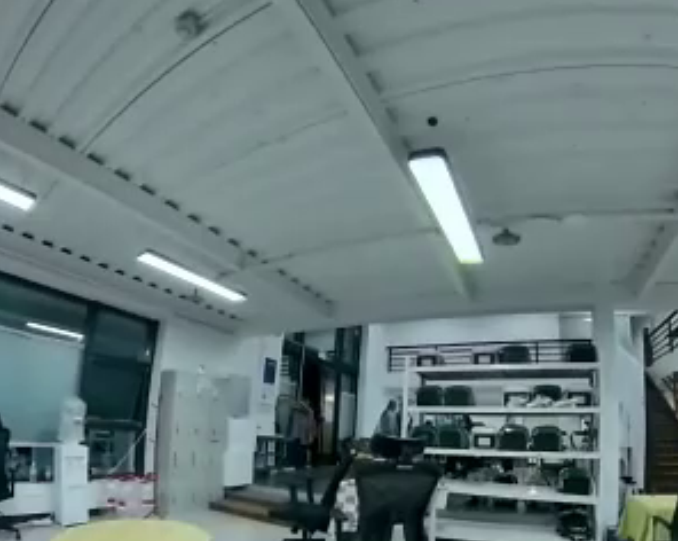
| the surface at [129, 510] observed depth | 3.2 m. |
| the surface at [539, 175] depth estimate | 2.2 m. |
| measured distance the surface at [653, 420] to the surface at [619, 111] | 5.3 m. |
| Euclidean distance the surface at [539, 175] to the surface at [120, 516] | 5.2 m. |
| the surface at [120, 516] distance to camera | 3.1 m. |
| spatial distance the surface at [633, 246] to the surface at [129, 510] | 5.9 m. |
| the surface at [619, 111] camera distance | 1.6 m. |
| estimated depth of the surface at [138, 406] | 4.4 m. |
